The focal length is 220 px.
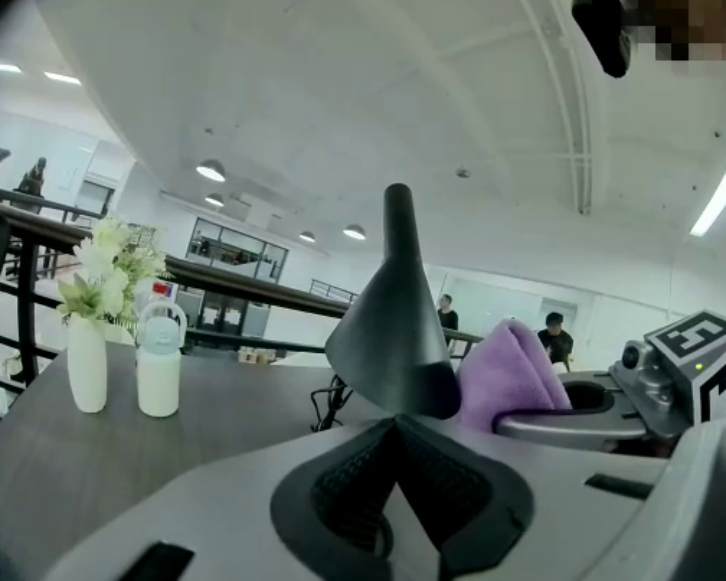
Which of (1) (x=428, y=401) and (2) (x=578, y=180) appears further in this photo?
(2) (x=578, y=180)

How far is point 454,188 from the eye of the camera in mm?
3597

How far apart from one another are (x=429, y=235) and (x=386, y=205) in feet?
14.488

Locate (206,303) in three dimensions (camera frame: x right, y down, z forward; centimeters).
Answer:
(-516.0, 35.8, 651.7)

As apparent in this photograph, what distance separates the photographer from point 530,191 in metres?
2.741

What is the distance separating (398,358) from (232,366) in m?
0.664

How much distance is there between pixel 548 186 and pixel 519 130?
114.2 cm

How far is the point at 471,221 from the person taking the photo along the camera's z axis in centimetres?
371.8

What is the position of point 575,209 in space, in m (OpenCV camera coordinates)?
(3.283, -1.369, 2.374)

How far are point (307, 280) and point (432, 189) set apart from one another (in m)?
4.678

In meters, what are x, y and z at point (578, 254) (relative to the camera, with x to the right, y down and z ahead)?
(3.220, -0.618, 2.335)

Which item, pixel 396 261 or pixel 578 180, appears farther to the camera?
pixel 578 180

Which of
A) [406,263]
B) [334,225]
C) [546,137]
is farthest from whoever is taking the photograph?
[334,225]

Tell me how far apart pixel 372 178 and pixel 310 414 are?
14.561 feet

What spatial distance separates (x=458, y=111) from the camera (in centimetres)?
208.9

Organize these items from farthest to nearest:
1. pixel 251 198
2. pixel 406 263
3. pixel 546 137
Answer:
pixel 251 198
pixel 546 137
pixel 406 263

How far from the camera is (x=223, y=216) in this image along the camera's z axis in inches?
221.22

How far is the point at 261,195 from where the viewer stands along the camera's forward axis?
5.602 meters

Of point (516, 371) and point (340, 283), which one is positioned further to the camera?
point (340, 283)

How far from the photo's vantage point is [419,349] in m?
0.166

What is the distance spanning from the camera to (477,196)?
11.639 ft

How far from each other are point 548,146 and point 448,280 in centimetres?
351.5

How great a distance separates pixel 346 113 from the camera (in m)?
2.672
